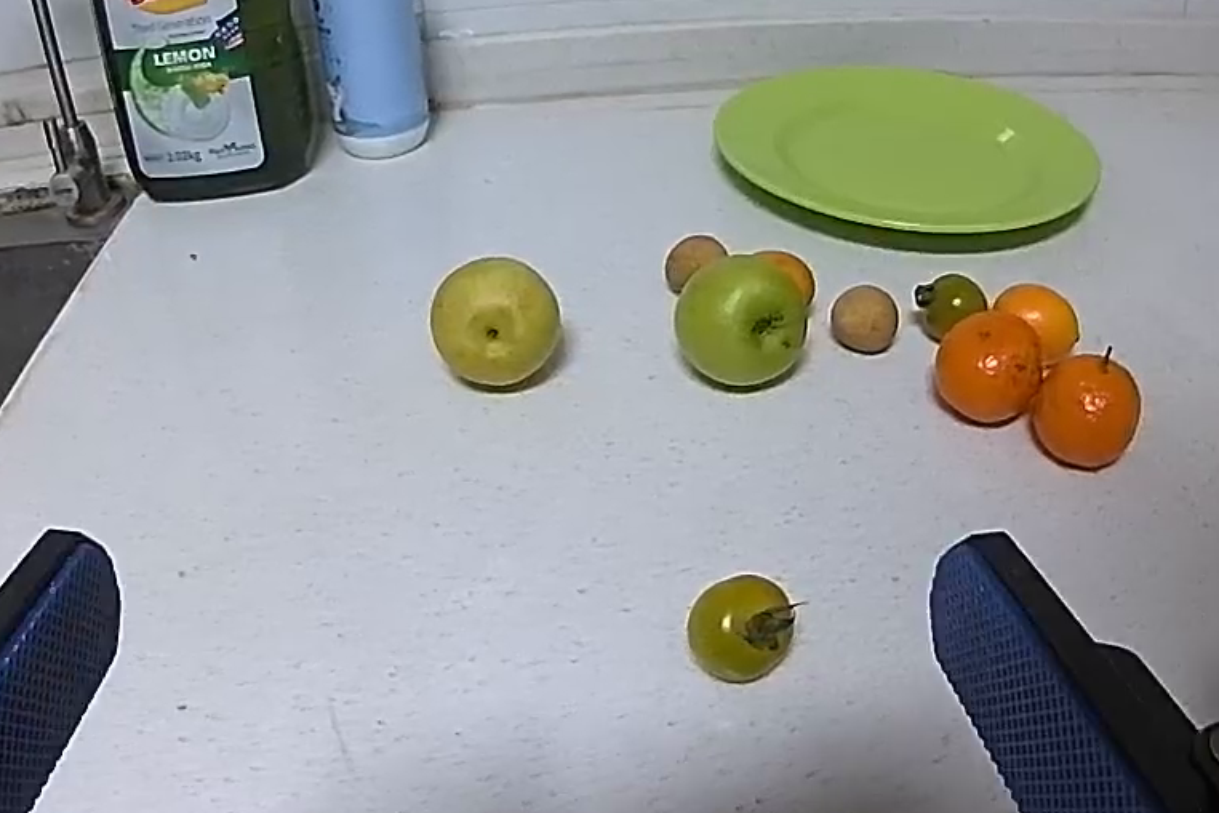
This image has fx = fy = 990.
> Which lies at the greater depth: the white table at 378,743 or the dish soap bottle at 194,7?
the dish soap bottle
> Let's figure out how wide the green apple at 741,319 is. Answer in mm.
around 51mm
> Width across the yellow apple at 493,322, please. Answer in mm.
around 50mm
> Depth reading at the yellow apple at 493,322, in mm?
around 368mm
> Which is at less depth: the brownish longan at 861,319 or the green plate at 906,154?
the brownish longan
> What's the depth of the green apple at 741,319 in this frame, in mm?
around 354mm
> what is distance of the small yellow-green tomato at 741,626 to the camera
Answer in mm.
around 247mm
